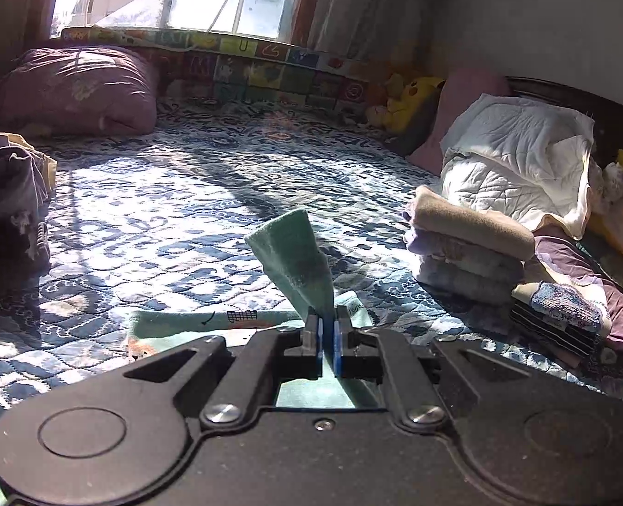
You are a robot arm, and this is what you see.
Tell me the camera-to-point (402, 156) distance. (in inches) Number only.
60.4
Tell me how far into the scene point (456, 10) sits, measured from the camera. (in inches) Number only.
57.6
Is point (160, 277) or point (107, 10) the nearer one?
point (160, 277)
